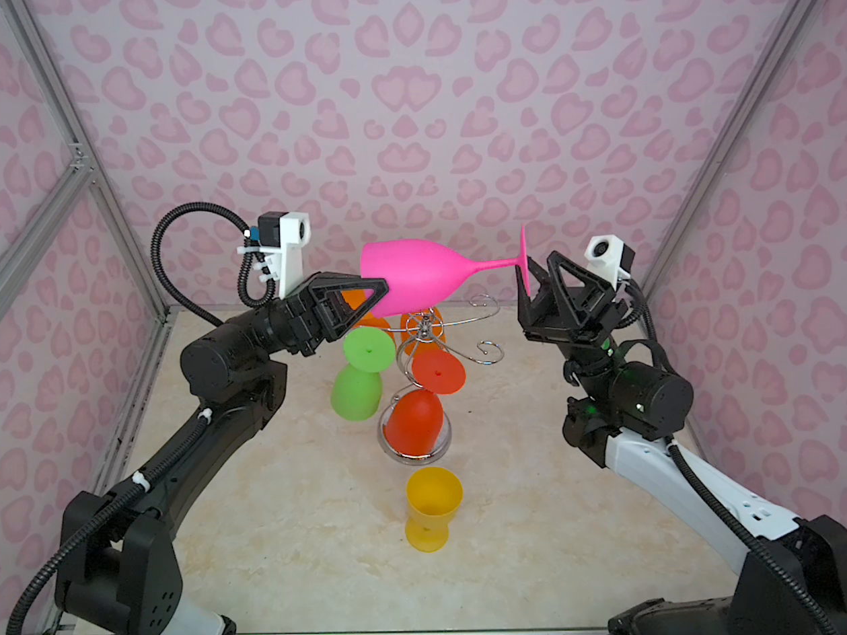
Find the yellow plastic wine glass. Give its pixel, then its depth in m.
(433, 495), 0.822 m
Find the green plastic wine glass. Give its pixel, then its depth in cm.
(368, 351), 71.3 cm
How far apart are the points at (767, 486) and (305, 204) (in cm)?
101.4
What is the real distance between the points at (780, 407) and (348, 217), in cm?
86.8
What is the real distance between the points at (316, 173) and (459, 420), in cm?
57.1
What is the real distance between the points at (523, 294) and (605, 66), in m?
0.568
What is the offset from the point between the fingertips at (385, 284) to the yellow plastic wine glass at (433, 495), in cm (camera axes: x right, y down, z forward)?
8.5, 30.6, 30.0
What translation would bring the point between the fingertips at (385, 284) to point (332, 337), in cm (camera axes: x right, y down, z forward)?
-5.7, 5.4, 1.9
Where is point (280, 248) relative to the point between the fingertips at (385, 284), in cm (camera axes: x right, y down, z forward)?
-10.7, -3.6, -0.8
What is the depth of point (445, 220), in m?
1.077
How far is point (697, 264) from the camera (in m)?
1.068
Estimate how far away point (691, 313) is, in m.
1.089
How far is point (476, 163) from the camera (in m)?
0.988
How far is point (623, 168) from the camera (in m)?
0.997
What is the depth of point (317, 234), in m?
1.086
